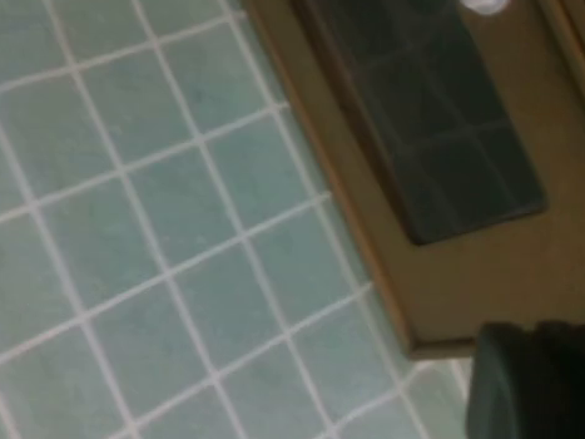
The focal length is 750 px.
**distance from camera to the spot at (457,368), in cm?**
37.8

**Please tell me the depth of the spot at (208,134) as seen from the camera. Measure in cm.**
34.0

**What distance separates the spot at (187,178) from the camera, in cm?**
32.9

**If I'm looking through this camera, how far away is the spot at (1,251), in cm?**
28.3

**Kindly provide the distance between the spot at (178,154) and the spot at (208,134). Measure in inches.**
0.7

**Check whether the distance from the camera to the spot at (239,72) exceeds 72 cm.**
No

